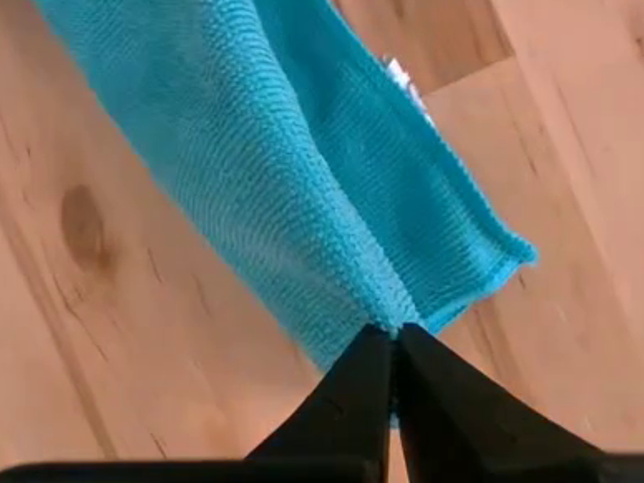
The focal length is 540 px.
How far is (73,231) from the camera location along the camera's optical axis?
0.191 meters

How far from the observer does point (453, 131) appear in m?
0.163

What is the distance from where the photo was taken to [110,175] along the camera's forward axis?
7.37 inches

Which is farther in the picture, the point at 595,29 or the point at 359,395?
the point at 595,29

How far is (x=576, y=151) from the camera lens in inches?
6.15

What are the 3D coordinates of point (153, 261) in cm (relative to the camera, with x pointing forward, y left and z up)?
(18.6, 5.7, -0.7)

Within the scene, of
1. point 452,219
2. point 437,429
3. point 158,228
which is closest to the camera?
point 437,429

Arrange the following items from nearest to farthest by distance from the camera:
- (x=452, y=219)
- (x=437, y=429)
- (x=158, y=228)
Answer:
(x=437, y=429), (x=452, y=219), (x=158, y=228)

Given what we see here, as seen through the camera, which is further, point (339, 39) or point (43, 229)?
point (43, 229)

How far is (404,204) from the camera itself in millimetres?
157

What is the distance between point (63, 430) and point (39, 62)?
13.1 centimetres

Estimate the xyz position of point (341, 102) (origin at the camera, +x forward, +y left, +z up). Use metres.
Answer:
(0.161, -0.006, 0.041)

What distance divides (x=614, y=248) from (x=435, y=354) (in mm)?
98

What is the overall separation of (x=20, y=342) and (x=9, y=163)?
65mm

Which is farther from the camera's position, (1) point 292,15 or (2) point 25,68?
(2) point 25,68

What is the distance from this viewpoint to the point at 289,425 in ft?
0.213

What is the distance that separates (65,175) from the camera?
19.1 cm

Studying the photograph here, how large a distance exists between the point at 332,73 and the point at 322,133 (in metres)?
0.018

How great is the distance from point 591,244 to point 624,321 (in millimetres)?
25

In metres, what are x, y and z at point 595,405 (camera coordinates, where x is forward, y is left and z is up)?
(0.159, -0.084, -0.050)

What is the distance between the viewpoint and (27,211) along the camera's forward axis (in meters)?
0.195

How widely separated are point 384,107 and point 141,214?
0.089 meters

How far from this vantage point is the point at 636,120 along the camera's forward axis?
15.2cm
